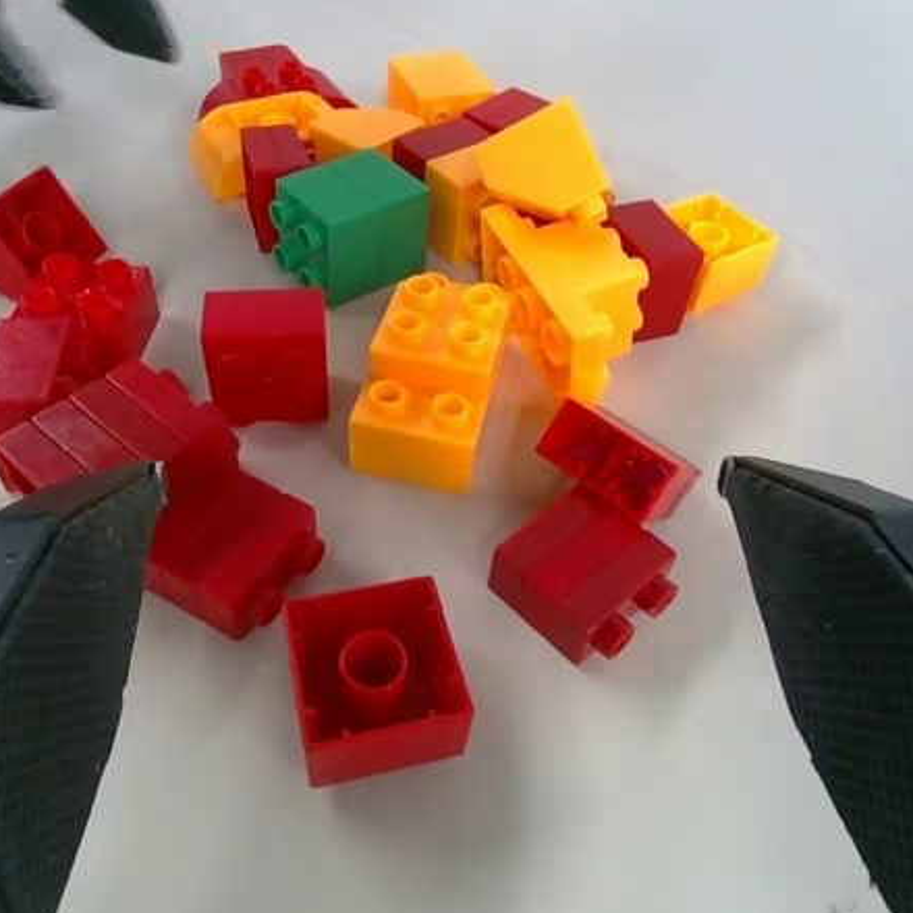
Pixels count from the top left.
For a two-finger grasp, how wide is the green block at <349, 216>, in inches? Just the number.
1.9

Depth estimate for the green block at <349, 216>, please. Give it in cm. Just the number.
22.9

